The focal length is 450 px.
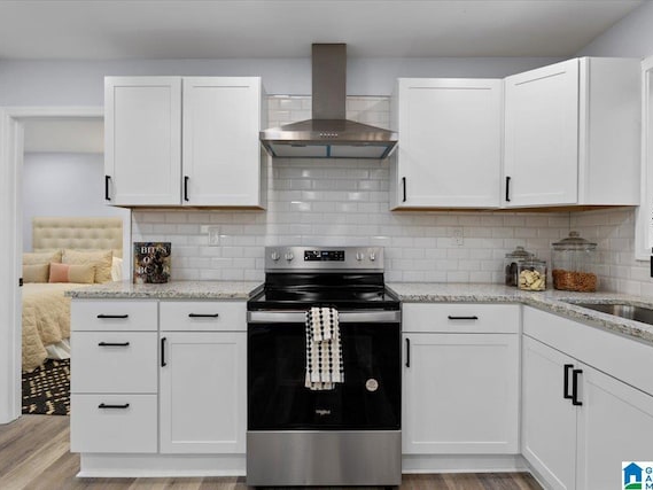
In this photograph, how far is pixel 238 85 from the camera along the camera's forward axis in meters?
2.59

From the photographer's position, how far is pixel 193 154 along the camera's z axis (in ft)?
8.55

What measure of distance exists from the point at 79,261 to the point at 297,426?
14.8 ft

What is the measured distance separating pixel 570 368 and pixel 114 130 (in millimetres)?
2639

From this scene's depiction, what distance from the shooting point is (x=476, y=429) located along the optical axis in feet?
7.56

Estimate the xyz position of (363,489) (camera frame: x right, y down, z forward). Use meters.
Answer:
(0.18, 1.21, 2.22)

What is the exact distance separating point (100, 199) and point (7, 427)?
12.7ft

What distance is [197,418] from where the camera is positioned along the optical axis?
2.30m

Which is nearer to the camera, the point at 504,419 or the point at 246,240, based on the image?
the point at 504,419

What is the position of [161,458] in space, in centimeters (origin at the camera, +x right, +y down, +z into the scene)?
(-86, 111, 235)

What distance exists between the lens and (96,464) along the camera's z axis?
2.35m

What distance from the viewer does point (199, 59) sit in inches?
117

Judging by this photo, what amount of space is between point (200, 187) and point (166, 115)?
455 millimetres

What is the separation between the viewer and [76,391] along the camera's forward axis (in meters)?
2.30

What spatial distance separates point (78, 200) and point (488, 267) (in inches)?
217

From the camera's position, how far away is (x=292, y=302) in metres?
2.19

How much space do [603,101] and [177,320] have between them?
244cm

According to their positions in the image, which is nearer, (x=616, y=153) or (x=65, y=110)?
(x=616, y=153)

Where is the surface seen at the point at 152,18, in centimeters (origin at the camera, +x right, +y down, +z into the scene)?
(-95, -123, 244)

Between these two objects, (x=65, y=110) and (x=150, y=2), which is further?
(x=65, y=110)

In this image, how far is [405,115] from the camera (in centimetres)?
260
